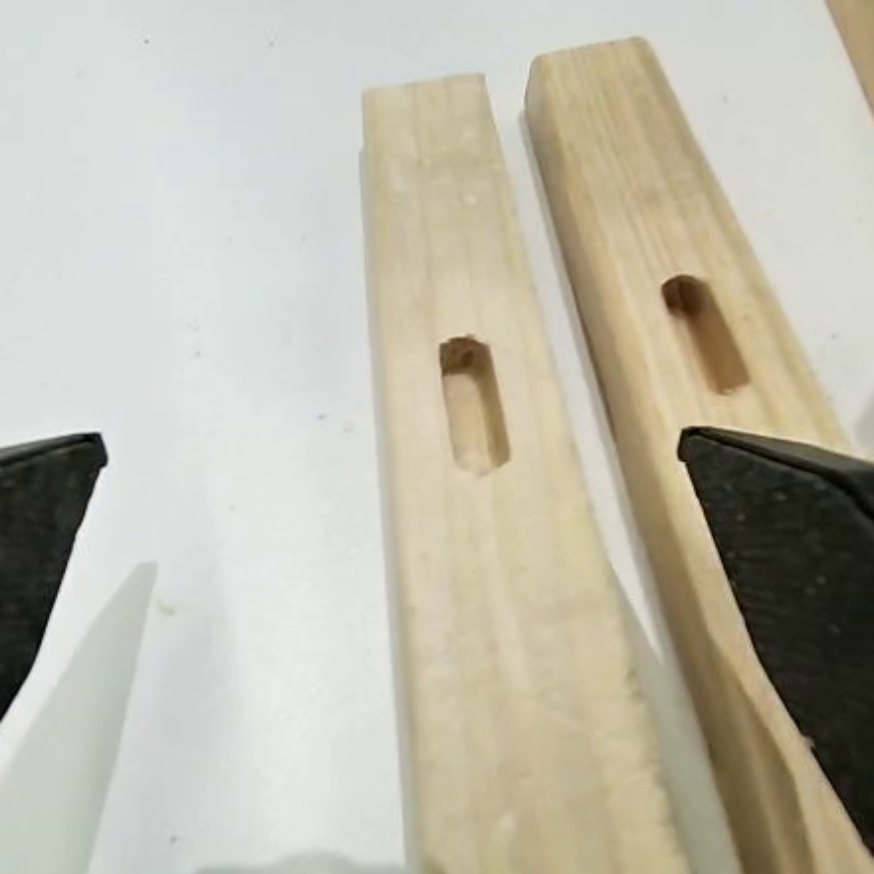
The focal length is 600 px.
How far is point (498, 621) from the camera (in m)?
0.10
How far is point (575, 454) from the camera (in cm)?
11.2
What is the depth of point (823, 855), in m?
0.08
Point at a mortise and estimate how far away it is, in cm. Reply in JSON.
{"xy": [686, 296], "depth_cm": 13.4}
